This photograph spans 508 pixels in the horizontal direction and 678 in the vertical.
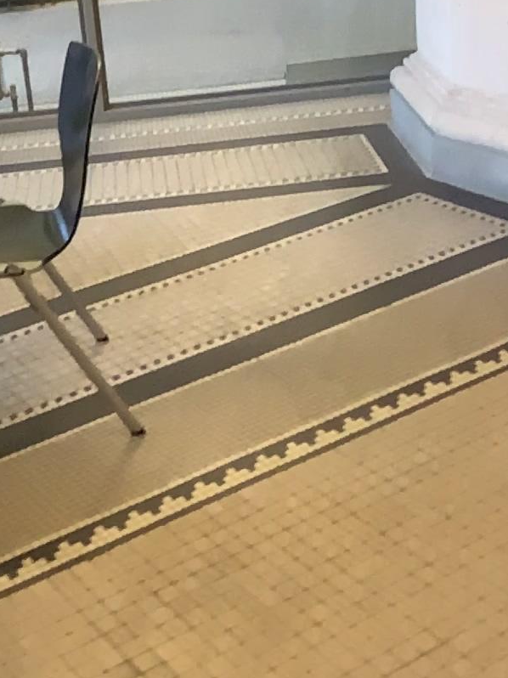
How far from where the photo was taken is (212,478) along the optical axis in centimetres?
291

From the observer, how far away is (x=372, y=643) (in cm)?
239

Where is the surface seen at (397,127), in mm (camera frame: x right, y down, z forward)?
(498, -728, 4667)

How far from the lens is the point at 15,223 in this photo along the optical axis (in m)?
3.56

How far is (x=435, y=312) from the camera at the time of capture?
11.6ft

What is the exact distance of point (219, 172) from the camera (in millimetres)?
4630

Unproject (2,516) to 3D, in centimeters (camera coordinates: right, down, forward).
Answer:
(-51, 36, 281)

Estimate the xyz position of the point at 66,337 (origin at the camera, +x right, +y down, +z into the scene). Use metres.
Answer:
(-0.43, 0.00, 3.12)

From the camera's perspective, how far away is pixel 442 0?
433cm

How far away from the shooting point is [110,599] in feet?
8.39

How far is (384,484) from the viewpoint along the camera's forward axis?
2838 mm

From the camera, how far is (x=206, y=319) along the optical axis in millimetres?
3606
